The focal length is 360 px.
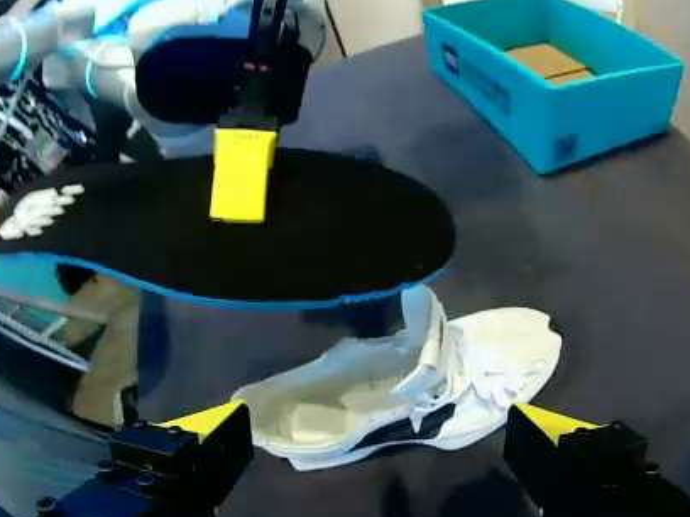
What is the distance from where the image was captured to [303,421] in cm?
26.2

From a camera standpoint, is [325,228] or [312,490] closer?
[325,228]

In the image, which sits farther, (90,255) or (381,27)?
(381,27)

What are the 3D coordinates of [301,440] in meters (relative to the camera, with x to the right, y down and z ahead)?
(-0.037, 0.143, 0.256)

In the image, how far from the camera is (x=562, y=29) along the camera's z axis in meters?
0.521

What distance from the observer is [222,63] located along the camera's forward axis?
17.9 centimetres

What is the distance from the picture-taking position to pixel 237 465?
0.096 m

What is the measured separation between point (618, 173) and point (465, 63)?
0.285 m

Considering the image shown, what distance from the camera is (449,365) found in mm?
230

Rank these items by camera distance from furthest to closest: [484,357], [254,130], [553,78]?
[553,78] > [484,357] > [254,130]

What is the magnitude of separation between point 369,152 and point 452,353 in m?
0.389

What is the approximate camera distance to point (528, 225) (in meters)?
0.387

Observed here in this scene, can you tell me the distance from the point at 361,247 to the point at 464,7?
0.655 meters

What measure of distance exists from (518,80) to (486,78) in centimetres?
8.7

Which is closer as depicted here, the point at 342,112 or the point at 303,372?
the point at 303,372

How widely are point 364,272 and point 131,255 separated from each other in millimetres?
89

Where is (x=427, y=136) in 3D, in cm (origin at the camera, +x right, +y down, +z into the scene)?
(12.6, -19.5, 52.9)

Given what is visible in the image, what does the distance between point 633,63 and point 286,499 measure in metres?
0.793

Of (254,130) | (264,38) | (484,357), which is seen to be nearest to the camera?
(254,130)

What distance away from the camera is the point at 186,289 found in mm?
112

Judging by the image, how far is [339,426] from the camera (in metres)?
0.247

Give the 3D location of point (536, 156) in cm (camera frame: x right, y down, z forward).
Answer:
(24.8, -13.9, 40.6)

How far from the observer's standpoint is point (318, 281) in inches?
4.92
